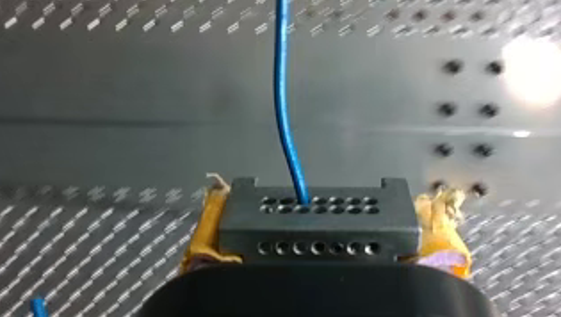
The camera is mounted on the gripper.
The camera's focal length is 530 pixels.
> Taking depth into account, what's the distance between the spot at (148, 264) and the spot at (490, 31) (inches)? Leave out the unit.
12.5
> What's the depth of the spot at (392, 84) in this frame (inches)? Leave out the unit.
15.3
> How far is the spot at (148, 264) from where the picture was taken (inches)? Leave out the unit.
17.2
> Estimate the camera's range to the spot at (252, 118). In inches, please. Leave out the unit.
15.9
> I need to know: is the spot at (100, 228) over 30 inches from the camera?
no
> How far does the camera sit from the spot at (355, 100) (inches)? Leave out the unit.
15.5
